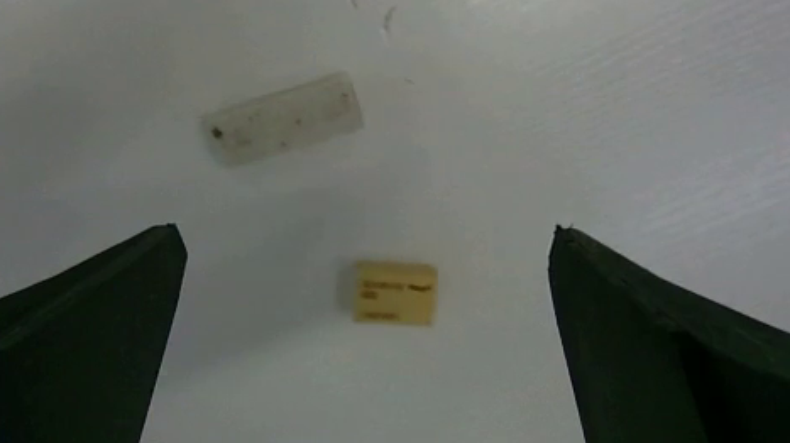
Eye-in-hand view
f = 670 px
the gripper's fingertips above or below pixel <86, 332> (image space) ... above
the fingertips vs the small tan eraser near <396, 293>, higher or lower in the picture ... higher
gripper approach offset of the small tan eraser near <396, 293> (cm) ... 4.3
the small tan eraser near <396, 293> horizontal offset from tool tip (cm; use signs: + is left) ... -0.9
